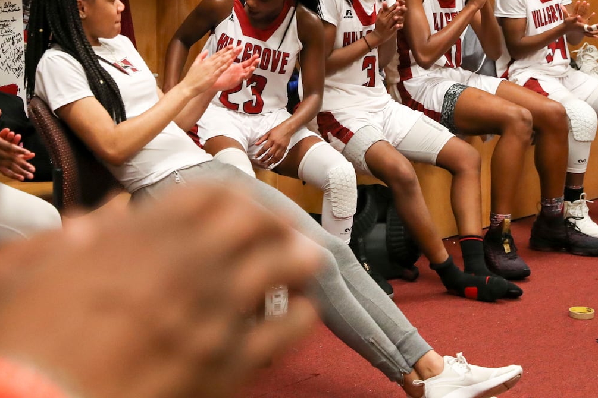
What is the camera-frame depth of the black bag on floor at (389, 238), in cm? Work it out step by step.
Edge pixels: (360, 184), (409, 281)
Real size across the view ≈ 35.7 cm
Size in the image = √((409 − 360)² + (281 − 184)²) = 109 px
Focal length ≈ 970 px
Depth = focal length × real size ÷ size in the image = 970 × 35.7 ÷ 109 = 317.7 cm
